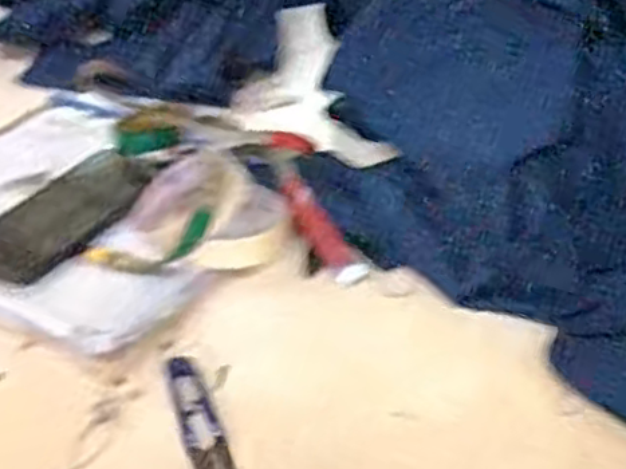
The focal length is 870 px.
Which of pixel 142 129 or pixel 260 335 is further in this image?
pixel 142 129

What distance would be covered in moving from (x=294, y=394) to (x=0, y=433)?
170 mm

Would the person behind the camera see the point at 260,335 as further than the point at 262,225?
No

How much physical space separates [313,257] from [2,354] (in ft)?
0.68

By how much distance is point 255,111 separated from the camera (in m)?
0.80

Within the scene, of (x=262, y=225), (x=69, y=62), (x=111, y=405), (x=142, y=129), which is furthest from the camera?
(x=69, y=62)

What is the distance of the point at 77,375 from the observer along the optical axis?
56.9cm

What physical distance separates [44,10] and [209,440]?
0.63 metres

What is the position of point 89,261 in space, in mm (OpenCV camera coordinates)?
(-154, 17, 636)

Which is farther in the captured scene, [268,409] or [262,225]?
[262,225]

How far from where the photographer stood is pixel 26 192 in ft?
2.33

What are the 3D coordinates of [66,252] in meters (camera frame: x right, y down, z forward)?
(-0.171, 0.011, 0.643)

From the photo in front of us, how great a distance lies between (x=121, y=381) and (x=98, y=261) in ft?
0.35

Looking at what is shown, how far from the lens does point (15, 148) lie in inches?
31.08

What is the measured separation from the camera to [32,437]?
53.9 cm

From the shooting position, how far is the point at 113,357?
1.884 feet

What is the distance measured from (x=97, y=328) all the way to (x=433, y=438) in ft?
0.75

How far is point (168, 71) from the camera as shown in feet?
2.83

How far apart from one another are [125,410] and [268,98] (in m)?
0.37

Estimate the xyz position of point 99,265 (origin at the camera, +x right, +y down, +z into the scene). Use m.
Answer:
(-0.146, 0.020, 0.633)

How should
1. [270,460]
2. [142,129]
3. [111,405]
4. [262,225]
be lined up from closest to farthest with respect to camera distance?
1. [270,460]
2. [111,405]
3. [262,225]
4. [142,129]

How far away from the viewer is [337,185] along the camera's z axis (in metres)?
0.67

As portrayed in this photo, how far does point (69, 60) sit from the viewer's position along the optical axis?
2.966ft
